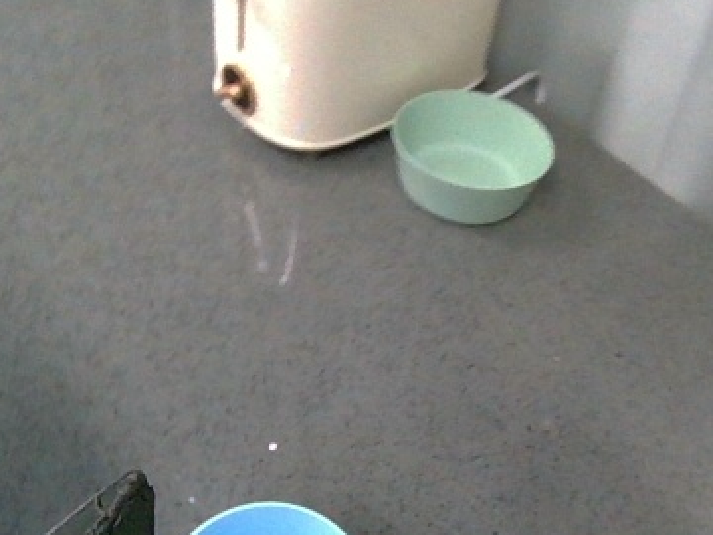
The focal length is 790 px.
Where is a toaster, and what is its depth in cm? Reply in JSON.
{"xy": [347, 10], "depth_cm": 54.7}
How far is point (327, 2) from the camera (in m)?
0.532
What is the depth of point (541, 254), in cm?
59.0
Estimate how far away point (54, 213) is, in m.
0.537
